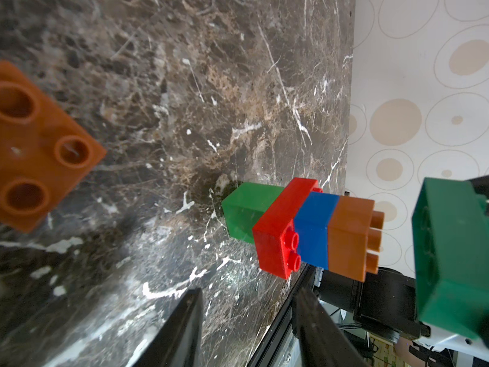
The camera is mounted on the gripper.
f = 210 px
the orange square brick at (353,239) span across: 27 mm
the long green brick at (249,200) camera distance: 152 mm
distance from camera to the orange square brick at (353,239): 108 mm
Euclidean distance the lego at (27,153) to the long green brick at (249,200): 115 mm
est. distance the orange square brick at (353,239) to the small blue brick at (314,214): 23 mm
